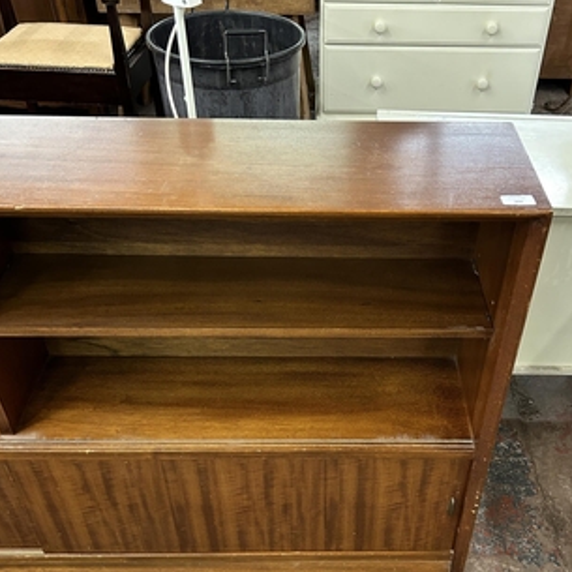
<question>In this image, which is closer: the teak bookcase or the white chest of drawers @ (434, 21)?</question>
<answer>teak bookcase</answer>
